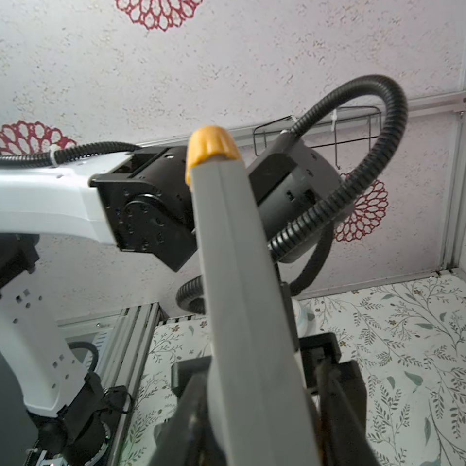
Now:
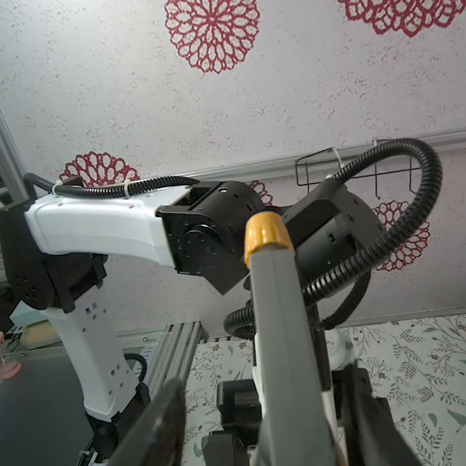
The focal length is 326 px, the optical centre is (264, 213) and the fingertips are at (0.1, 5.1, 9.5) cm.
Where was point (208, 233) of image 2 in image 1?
[152, 203]
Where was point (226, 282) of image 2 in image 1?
[178, 256]
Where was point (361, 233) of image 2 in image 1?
[321, 187]
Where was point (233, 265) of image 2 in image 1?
[183, 237]
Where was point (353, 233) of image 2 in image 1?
[313, 188]
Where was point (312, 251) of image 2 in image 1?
[271, 211]
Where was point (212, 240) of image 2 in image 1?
[158, 210]
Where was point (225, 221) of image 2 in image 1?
[173, 190]
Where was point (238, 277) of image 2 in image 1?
[190, 249]
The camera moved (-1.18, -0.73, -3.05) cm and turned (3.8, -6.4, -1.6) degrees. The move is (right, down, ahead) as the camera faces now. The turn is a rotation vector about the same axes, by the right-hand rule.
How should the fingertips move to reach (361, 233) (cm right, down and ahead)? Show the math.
Match in image 1: (321, 187)
Lens distortion: small, but non-square pixels can throw off triangulation
Depth ≈ 21.6 cm
Right of the camera = (x − centre x) × depth ÷ focal length = (361 − 264) × 21.6 ÷ 326 = 6.4 cm
Down from the camera = (y − centre y) × depth ÷ focal length = (233 − 213) × 21.6 ÷ 326 = 1.3 cm
Offset = (right, down, depth) − fingertips = (6.4, 1.3, 21.6) − (0.1, 5.1, 9.5) = (6.3, -3.8, 12.1) cm
Between the fingers? no
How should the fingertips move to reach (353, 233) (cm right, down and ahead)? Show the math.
Match in image 1: (313, 188)
Lens distortion: small, but non-square pixels can throw off triangulation
Depth ≈ 21.1 cm
Right of the camera = (x − centre x) × depth ÷ focal length = (353 − 264) × 21.1 ÷ 326 = 5.8 cm
Down from the camera = (y − centre y) × depth ÷ focal length = (233 − 213) × 21.1 ÷ 326 = 1.3 cm
Offset = (right, down, depth) − fingertips = (5.8, 1.3, 21.1) − (0.1, 5.1, 9.5) = (5.7, -3.8, 11.6) cm
Between the fingers? no
